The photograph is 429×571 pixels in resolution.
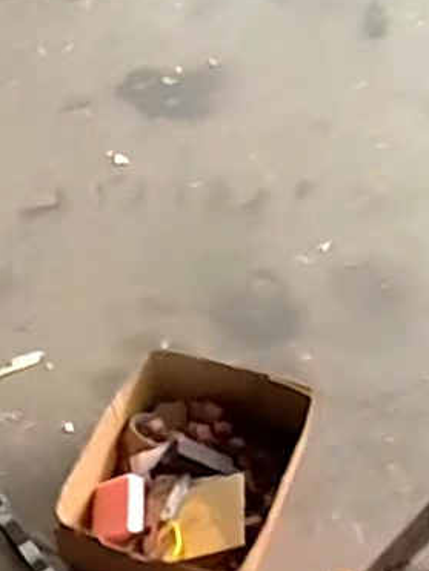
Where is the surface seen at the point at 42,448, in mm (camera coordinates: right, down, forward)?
(-342, 325, 1699)

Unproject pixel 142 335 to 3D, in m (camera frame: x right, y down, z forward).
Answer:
(-0.165, 0.116, 1.988)

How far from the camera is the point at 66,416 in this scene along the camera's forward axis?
5.846ft

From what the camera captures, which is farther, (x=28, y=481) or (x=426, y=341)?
(x=426, y=341)

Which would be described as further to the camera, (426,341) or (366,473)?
(426,341)

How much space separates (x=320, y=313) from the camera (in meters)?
2.017

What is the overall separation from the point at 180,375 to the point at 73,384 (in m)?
0.308

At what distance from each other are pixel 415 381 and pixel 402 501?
29.1cm

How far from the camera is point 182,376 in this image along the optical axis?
1.686 metres

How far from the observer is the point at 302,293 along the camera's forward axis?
6.724 ft

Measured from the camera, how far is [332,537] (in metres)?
1.563

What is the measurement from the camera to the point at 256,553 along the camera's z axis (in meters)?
1.438

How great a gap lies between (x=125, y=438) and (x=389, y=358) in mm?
654

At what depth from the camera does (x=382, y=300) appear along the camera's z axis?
2.054 m

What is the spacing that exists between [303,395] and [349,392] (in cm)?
27.1

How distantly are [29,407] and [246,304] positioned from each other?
53.9 centimetres

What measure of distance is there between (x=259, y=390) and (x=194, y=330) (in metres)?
0.334

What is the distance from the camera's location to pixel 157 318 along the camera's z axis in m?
1.992

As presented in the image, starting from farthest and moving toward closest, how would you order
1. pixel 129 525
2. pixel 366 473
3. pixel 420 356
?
pixel 420 356, pixel 366 473, pixel 129 525

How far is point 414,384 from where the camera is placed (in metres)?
1.870

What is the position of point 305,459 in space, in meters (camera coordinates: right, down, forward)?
(0.168, 0.323, 1.581)

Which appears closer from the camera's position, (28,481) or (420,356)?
(28,481)

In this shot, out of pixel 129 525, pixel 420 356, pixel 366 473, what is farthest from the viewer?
pixel 420 356
